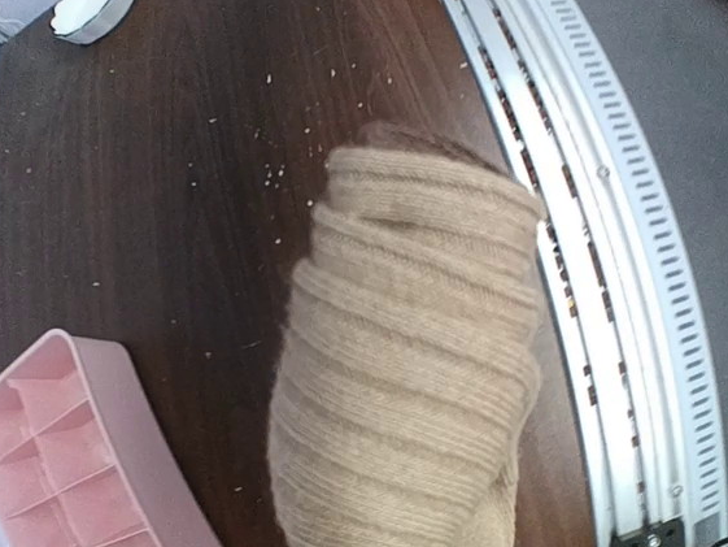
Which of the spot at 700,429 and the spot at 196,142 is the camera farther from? spot at 196,142
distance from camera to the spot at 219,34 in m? 0.42
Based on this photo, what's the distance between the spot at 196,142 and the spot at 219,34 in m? 0.13
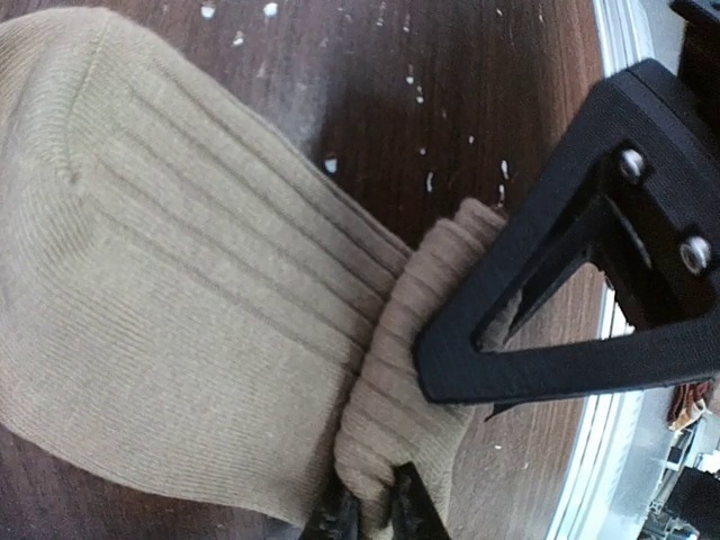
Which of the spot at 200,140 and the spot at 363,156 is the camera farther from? spot at 363,156
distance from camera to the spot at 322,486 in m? 0.09
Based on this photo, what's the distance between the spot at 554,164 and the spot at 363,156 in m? 0.04
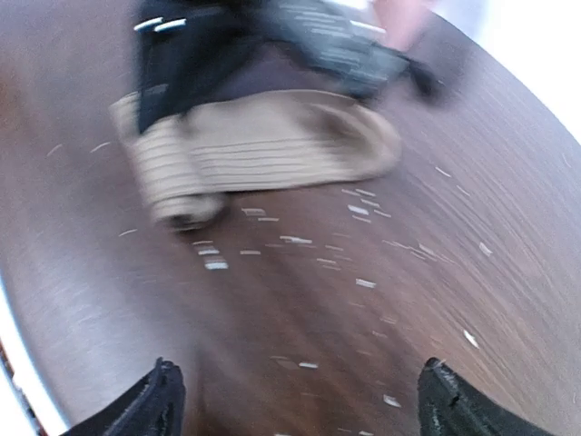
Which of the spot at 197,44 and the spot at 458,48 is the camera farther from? spot at 458,48
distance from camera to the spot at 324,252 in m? 0.16
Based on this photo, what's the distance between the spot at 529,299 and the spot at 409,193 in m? 0.12
